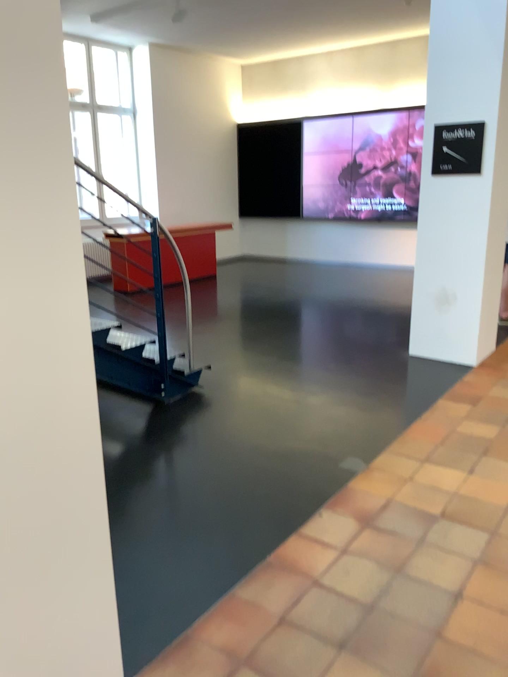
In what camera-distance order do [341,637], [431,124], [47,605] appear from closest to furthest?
[47,605]
[341,637]
[431,124]

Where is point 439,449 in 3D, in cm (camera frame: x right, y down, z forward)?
(112, 71, 338)

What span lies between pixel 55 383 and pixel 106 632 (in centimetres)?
86

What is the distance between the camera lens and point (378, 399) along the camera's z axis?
419cm

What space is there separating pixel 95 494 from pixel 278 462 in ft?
5.75

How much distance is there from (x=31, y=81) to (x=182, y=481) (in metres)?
2.22

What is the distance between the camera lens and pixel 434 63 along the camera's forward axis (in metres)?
4.50

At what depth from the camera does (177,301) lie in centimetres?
418

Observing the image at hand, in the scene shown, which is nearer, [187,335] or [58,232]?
[58,232]

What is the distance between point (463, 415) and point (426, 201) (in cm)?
191

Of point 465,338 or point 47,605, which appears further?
point 465,338

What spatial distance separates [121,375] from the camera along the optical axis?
12.6ft

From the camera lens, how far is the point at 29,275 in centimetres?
135

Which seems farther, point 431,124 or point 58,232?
point 431,124

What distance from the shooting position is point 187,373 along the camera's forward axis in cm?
417

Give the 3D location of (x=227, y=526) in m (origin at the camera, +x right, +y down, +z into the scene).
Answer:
(-0.12, 0.92, 2.64)

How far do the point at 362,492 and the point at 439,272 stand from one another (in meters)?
2.60

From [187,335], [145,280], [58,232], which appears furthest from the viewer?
[187,335]

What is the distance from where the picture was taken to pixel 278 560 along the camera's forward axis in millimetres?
2400

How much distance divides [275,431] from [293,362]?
4.46 ft

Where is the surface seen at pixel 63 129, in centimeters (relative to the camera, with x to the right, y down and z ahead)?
(-46, -49, 137)

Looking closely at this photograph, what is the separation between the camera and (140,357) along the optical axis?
12.7 ft

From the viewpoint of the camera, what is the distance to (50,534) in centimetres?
150
